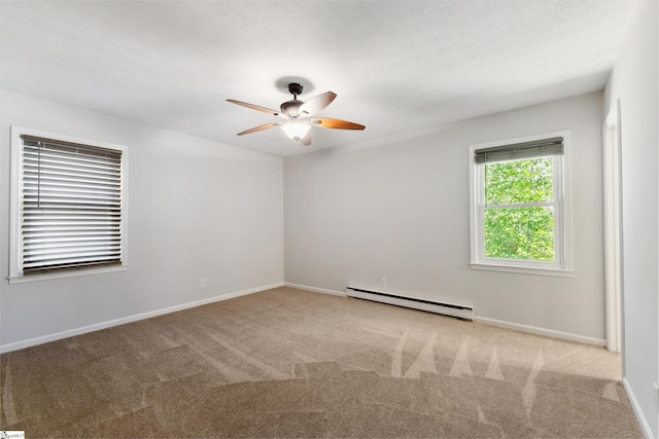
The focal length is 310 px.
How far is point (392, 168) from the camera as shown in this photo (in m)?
4.43

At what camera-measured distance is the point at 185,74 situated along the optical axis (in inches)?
103

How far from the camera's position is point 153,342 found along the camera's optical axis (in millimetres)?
3092

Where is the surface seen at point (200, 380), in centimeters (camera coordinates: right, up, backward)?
(-99, -124, -235)

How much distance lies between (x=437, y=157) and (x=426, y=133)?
370 millimetres

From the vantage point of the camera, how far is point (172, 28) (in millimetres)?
1996

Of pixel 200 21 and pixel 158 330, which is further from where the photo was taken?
pixel 158 330

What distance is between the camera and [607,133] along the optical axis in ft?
9.36

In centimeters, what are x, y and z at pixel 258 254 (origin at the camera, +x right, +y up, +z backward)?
(-123, -61, -536)

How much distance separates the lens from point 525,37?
83.0 inches

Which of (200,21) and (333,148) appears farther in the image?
(333,148)

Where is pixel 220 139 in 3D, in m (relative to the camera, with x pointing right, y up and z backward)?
(-1.62, 1.20, -4.57)

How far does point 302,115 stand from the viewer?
277cm

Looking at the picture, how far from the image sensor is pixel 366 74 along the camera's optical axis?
2.63 m

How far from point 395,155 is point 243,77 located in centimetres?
245

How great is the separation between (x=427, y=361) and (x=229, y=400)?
64.4 inches

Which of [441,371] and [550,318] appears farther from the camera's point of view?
[550,318]

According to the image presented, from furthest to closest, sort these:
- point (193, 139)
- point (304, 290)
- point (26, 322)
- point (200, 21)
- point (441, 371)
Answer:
point (304, 290)
point (193, 139)
point (26, 322)
point (441, 371)
point (200, 21)

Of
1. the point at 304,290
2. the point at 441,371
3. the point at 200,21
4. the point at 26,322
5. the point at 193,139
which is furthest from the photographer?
the point at 304,290

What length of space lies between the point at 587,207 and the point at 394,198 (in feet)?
6.97

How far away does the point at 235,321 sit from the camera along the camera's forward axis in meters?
3.75

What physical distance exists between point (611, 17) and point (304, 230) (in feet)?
14.6

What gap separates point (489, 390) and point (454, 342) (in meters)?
0.87
